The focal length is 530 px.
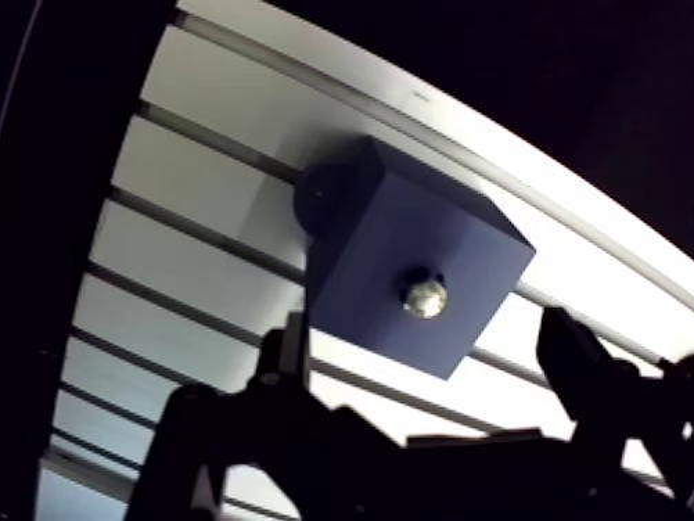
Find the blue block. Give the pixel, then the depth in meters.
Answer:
(407, 270), 0.217 meters

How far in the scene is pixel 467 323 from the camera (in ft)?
0.75

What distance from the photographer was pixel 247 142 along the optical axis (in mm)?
261

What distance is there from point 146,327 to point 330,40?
19.6 centimetres

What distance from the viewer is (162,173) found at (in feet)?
0.87

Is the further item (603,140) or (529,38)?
(603,140)

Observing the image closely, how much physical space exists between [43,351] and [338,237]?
22.4 cm

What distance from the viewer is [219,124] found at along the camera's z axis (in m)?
0.26

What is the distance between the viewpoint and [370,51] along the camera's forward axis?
24.8 centimetres

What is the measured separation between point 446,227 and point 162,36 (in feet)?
0.54

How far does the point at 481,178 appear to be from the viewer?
0.904ft

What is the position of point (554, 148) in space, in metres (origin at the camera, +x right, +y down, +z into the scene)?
(0.113, -0.061, 0.270)

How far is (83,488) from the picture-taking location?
1.138 ft

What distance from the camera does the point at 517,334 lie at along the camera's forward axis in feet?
1.04

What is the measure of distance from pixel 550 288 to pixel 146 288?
0.794 ft

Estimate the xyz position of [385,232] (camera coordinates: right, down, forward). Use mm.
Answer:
(15, -11, 209)

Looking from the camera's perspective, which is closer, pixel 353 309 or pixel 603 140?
pixel 353 309
